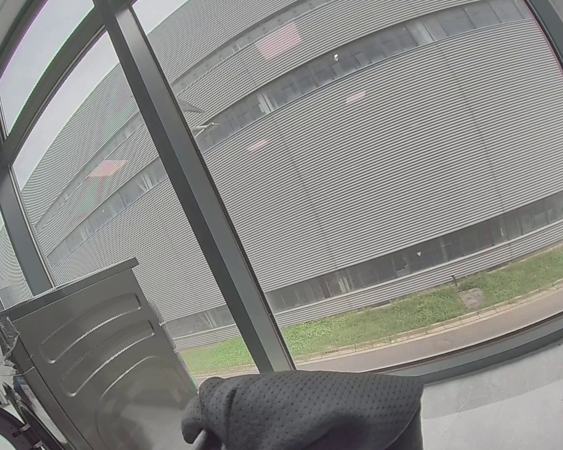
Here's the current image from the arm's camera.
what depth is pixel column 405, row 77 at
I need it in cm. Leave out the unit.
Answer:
79.3
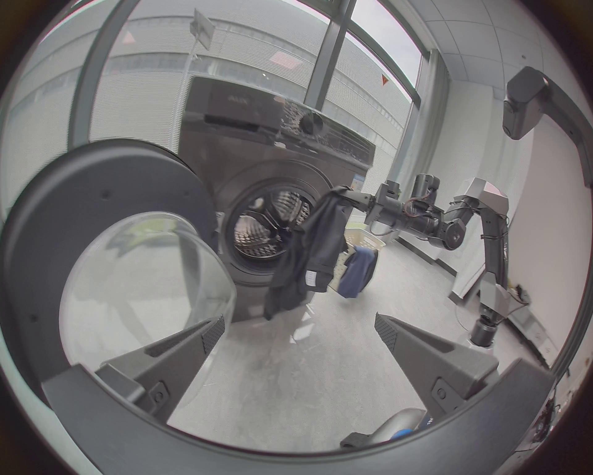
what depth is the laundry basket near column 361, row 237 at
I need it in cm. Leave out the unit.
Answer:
119.9
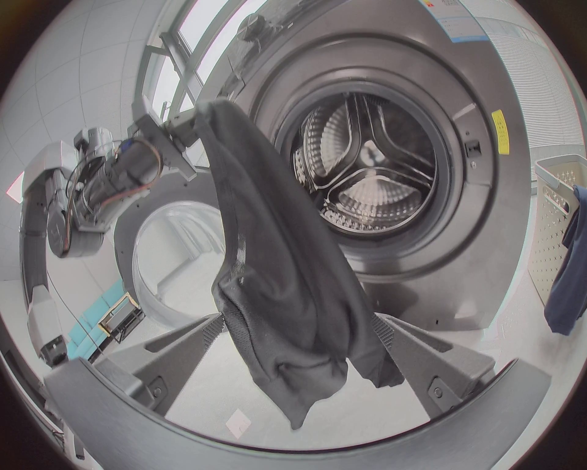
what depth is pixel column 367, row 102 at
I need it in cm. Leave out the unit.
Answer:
35.2
